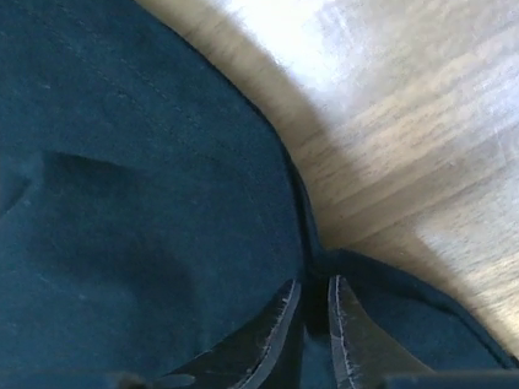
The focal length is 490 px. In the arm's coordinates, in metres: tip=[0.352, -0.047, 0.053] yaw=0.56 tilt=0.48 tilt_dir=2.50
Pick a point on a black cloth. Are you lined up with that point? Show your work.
Black cloth: at (153, 219)
Where the gripper would land: (327, 258)
Offset right in the image ≈ -0.061 m
Offset up in the image ≈ 0.012 m
Image right, in the arm's axes = (cos(yaw), sin(yaw)) = (cos(0.56), sin(0.56)) = (0.847, 0.531)
Image up, in the arm's axes = (-sin(yaw), cos(yaw)) = (-0.531, 0.847)
Move = offset right × image right + offset up × image up = -0.061 × (0.847, 0.531) + 0.012 × (-0.531, 0.847) = (-0.058, -0.022) m
Target = tip + move = (0.352, -0.047) + (-0.058, -0.022) = (0.294, -0.069) m
Distance to move = √((-0.058)² + (-0.022)²) = 0.062 m
Lined up (within 0.02 m)? 0.062 ≥ 0.02, so no
